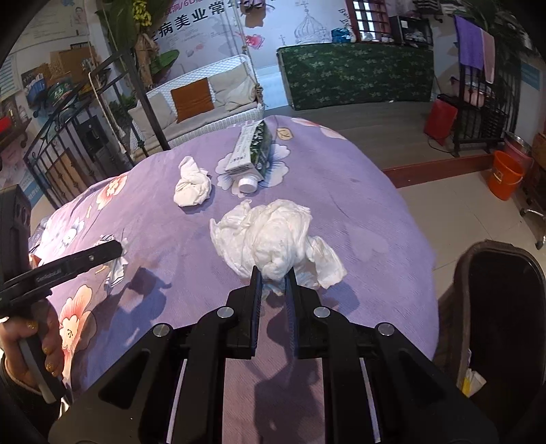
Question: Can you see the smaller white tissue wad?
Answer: yes

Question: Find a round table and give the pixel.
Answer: (369, 211)

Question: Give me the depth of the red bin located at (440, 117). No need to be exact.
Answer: 40 inches from the camera.

